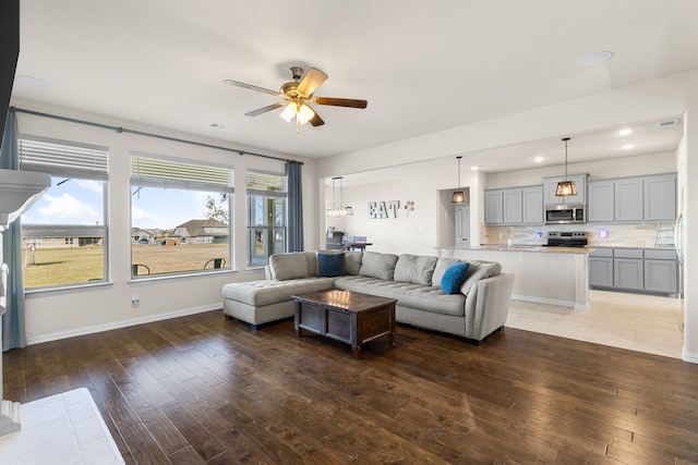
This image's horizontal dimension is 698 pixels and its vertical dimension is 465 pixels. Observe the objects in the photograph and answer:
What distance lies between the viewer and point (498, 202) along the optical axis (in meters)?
8.25

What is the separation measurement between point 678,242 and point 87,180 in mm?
7059

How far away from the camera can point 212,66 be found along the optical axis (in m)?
3.10

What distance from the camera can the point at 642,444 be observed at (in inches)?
81.7

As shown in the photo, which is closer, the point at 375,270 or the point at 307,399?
the point at 307,399

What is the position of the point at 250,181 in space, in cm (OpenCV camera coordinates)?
(-172, -89, 602)

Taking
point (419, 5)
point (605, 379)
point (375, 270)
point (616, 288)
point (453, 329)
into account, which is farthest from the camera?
point (616, 288)

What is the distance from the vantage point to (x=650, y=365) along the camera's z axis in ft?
10.5

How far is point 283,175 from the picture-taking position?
645 cm

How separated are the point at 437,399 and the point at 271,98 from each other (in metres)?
3.38

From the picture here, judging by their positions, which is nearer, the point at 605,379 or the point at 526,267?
the point at 605,379

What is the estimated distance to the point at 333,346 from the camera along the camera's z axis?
3.75 m

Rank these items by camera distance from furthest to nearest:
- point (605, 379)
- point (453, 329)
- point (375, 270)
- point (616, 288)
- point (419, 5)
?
1. point (616, 288)
2. point (375, 270)
3. point (453, 329)
4. point (605, 379)
5. point (419, 5)

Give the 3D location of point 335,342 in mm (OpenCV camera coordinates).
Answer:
(-154, 1243, 3896)

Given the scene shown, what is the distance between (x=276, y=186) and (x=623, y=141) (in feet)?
19.3

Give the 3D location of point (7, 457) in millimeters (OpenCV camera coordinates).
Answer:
(-1782, 1176, 1800)

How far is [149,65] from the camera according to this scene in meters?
3.07

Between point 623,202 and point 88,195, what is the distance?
8870mm

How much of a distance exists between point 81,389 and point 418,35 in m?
3.75

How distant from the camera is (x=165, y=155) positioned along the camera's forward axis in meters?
4.93

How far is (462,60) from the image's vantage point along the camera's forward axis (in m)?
3.00

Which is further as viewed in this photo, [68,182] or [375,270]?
[375,270]

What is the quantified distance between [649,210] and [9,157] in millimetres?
9533
